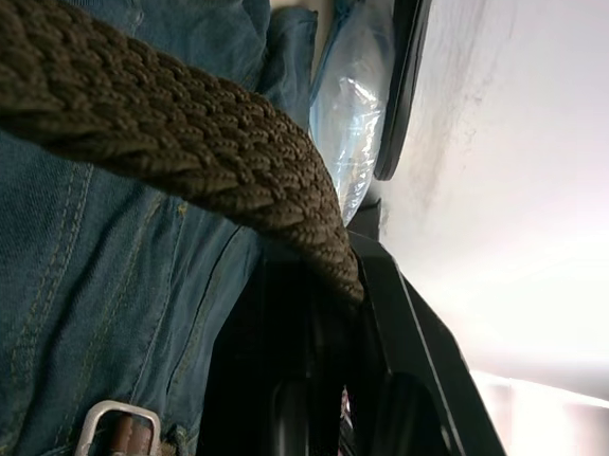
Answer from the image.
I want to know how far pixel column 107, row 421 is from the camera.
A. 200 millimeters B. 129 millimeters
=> A. 200 millimeters
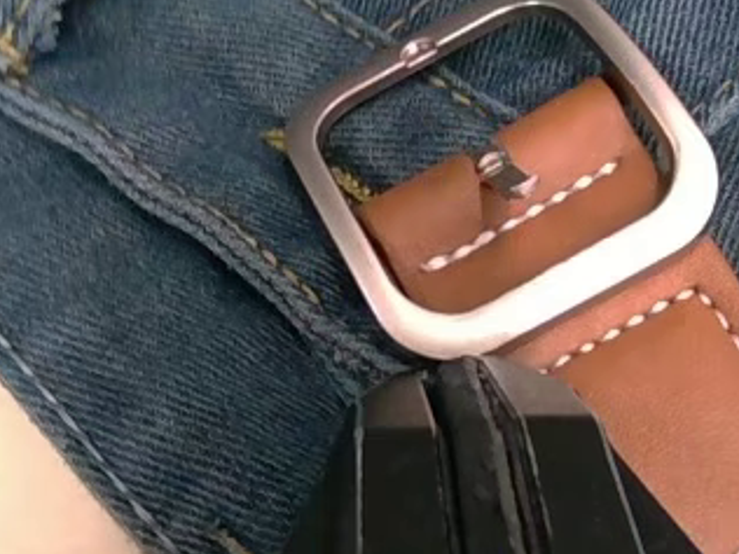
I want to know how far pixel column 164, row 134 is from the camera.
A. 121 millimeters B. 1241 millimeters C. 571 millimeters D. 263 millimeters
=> A. 121 millimeters
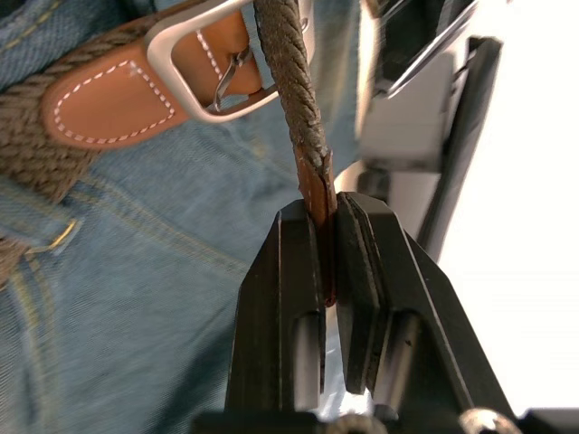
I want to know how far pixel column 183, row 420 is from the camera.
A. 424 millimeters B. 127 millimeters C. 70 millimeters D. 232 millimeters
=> D. 232 millimeters
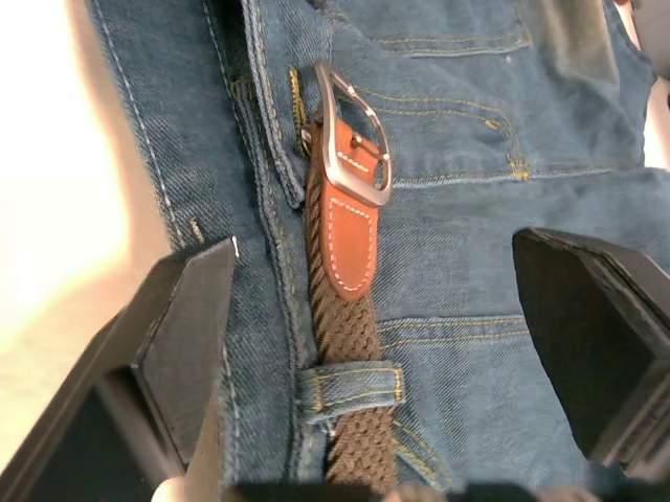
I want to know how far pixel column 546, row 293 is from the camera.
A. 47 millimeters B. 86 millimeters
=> B. 86 millimeters
